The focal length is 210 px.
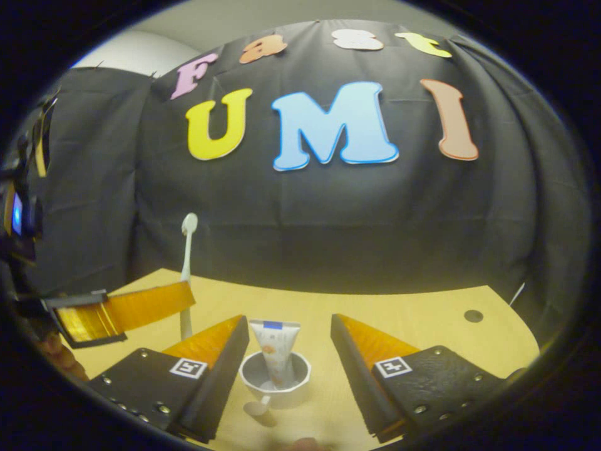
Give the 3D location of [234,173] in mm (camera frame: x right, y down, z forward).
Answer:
(-201, -183, 577)

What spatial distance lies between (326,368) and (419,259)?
14.58 inches

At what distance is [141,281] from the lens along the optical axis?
1.452ft

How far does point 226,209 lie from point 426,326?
24.45 inches

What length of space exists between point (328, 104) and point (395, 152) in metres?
0.23

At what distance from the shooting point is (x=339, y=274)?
503 mm

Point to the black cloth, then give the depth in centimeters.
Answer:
(330, 219), 49.5 centimeters

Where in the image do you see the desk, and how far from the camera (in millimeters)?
(392, 313), 333 millimeters

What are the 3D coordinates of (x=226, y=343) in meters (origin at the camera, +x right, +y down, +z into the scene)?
(-0.043, 0.078, 0.092)

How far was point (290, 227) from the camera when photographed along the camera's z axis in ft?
1.74

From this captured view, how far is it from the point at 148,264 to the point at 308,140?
0.85 meters

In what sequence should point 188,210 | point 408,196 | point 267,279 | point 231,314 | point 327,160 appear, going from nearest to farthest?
point 231,314 → point 408,196 → point 327,160 → point 267,279 → point 188,210

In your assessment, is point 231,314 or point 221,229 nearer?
point 231,314

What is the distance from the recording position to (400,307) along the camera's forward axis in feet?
1.14

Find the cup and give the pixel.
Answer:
(275, 382)

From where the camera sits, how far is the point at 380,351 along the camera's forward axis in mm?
81

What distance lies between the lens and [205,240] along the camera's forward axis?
628 mm

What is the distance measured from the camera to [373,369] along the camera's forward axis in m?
0.06

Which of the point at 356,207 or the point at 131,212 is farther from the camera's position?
the point at 131,212

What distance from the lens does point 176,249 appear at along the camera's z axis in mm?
677
